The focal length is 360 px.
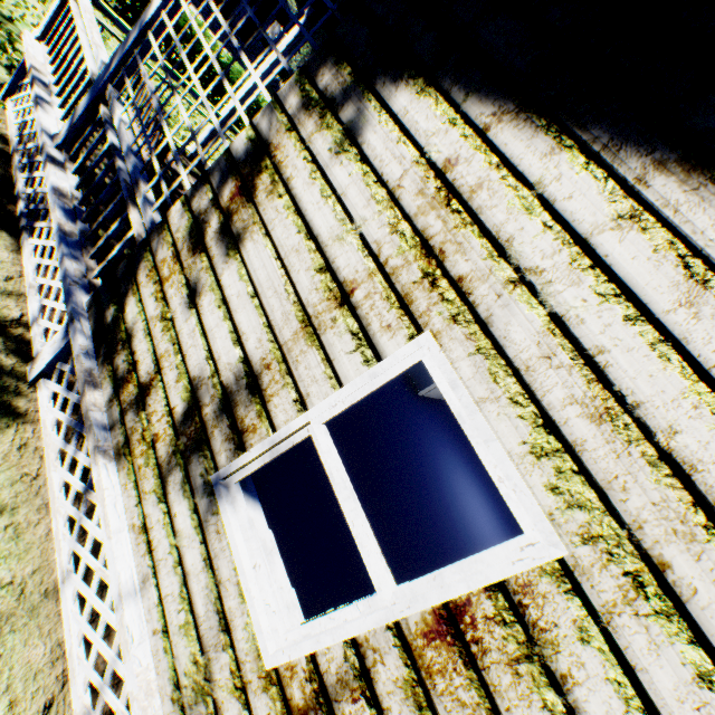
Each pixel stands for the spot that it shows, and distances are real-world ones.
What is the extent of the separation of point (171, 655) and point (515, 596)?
6.79 feet

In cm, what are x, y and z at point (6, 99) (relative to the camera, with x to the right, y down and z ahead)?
(-532, -390, 541)

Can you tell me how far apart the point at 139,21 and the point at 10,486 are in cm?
461

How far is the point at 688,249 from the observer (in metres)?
1.31

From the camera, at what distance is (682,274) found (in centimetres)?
130

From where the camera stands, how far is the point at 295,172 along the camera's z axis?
2.29m

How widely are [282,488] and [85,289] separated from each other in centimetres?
282

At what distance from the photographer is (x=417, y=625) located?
1534mm

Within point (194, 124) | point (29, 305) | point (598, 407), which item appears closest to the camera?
point (598, 407)

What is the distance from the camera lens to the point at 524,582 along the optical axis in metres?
1.38

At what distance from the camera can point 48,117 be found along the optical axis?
4305 millimetres

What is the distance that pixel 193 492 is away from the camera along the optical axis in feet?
7.43

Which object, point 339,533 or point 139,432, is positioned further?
point 339,533

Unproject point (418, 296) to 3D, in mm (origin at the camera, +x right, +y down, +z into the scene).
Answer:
(301, -301, 1767)

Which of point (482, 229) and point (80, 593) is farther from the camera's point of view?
point (80, 593)

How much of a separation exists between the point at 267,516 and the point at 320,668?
6.98 feet

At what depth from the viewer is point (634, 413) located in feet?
4.28

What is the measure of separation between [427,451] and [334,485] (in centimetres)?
766

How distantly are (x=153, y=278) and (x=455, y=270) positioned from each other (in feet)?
7.79

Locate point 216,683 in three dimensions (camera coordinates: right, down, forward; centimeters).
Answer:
(-78, 179, 196)

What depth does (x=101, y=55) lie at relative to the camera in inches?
160

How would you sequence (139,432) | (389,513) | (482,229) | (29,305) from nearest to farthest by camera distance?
(482,229)
(139,432)
(29,305)
(389,513)

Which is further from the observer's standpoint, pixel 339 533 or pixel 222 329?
pixel 339 533
